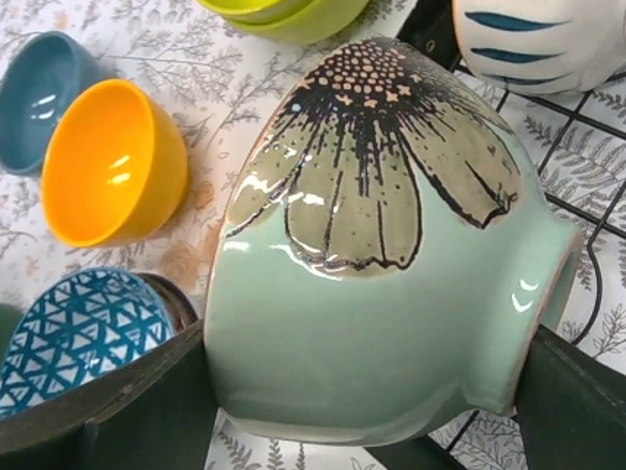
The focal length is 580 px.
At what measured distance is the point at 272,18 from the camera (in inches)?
12.19

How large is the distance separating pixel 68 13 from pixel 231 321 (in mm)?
531

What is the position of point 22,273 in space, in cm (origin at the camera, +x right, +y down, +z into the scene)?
(-24.7, 3.3, 51.7)

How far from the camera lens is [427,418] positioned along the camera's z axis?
131mm

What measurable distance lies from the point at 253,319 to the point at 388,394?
3.3 cm

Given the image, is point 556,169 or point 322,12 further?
point 322,12

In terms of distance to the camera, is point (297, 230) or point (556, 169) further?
point (556, 169)

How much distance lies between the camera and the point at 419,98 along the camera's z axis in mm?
127

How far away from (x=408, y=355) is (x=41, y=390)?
0.29 meters

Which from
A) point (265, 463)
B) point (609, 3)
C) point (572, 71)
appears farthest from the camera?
point (265, 463)

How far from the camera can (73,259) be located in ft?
1.57

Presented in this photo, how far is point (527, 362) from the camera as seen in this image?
125 millimetres

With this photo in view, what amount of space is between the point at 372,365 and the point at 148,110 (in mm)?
286

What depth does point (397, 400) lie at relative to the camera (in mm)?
123

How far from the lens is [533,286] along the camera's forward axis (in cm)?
12.3

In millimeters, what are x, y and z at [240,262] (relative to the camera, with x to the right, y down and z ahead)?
(-14, 6, 117)

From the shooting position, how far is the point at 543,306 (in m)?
0.12

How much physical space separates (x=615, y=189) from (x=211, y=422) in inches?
8.28

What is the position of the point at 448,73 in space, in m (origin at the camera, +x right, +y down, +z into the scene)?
(0.035, -0.041, 0.145)

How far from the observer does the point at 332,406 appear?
123 mm

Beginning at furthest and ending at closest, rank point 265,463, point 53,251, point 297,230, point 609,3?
point 53,251 → point 265,463 → point 609,3 → point 297,230

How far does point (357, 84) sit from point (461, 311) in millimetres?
54

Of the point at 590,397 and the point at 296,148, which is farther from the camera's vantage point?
the point at 296,148
